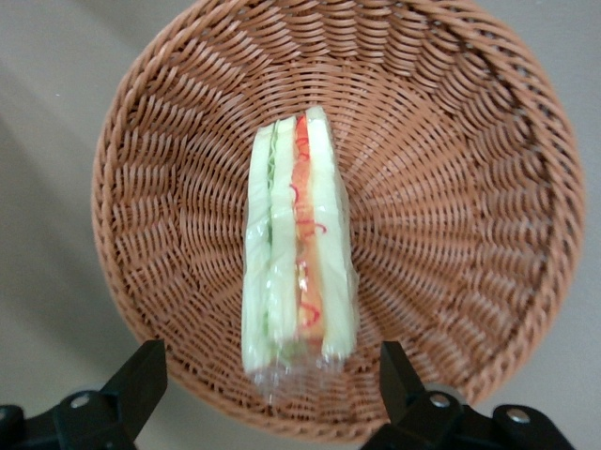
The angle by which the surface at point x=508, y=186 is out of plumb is 24 degrees.
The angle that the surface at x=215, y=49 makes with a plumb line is 30 degrees.
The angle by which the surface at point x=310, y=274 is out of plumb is 46 degrees.
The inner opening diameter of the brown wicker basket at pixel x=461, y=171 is 11.0 in.
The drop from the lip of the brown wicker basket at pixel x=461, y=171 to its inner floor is 1.7 in.
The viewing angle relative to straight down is 15 degrees.
